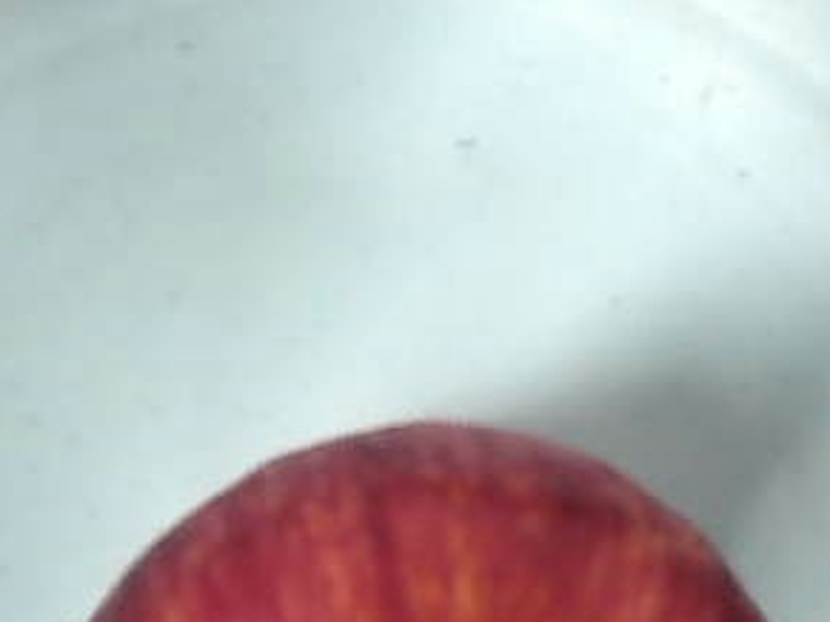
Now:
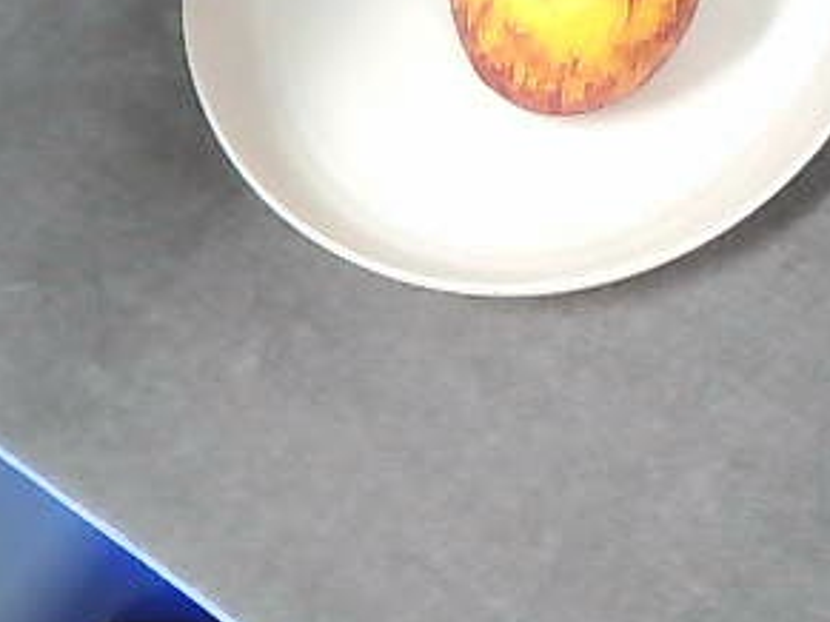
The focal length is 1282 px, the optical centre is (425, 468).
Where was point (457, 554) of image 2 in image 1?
out of view
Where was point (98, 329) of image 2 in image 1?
out of view
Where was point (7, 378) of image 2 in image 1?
out of view
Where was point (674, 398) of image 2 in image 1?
out of view
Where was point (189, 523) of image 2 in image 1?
out of view
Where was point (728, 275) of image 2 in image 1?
out of view
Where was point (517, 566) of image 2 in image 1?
out of view
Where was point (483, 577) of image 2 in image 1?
out of view
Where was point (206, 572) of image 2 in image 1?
out of view
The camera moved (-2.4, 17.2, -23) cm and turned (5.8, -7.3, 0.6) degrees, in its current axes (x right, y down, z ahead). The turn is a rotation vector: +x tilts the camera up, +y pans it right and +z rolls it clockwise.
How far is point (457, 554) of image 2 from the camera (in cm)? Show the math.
Same point in image 1: out of view, so can't triangulate
Depth ~ 35.7 cm
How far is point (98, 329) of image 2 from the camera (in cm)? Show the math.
Same point in image 1: out of view, so can't triangulate
Depth ~ 39.0 cm
